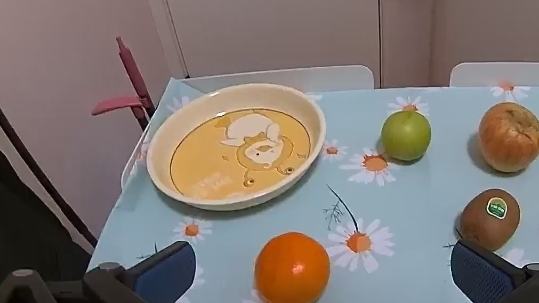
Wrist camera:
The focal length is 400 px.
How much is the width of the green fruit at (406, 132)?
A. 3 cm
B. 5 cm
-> B
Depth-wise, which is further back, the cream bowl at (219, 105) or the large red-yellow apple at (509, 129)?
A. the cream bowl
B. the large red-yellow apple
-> A
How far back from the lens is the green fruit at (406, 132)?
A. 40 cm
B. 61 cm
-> A
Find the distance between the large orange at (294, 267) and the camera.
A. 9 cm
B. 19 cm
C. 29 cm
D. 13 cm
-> C
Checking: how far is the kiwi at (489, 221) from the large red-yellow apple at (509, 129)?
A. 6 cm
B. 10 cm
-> B
